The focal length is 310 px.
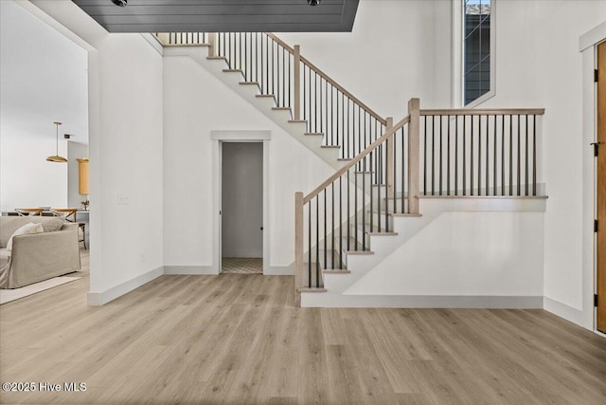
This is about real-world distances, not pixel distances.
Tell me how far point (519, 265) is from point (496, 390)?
1.96m

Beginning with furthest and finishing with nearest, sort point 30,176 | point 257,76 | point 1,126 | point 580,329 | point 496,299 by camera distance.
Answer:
point 30,176 > point 1,126 > point 257,76 > point 496,299 > point 580,329

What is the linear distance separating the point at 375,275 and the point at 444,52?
14.2 feet

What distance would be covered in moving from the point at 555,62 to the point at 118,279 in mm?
5514

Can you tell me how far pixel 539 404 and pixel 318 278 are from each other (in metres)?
2.26

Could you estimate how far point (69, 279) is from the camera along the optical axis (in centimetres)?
459

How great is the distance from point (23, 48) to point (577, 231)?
689 cm

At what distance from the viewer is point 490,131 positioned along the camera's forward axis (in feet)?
14.1

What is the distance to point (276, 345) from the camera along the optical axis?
2498 millimetres

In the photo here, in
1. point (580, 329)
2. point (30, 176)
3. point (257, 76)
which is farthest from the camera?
point (30, 176)

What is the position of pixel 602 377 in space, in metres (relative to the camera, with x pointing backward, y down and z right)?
(-2.07, 1.16, 1.99)

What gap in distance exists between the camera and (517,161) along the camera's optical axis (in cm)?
346

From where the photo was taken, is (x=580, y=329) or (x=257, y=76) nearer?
(x=580, y=329)

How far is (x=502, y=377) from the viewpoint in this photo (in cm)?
208

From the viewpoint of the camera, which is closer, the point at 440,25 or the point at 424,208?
the point at 424,208

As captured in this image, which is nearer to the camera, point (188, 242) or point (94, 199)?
point (94, 199)

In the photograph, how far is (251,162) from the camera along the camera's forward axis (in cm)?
646

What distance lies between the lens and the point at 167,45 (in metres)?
4.93

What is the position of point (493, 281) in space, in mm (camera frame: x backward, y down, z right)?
(-3438, 867, 2104)

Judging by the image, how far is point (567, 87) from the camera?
3.14 metres

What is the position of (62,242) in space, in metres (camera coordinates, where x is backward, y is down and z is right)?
(-4.83, 0.62, -3.73)

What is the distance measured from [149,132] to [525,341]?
5045mm

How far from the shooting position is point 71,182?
31.4ft
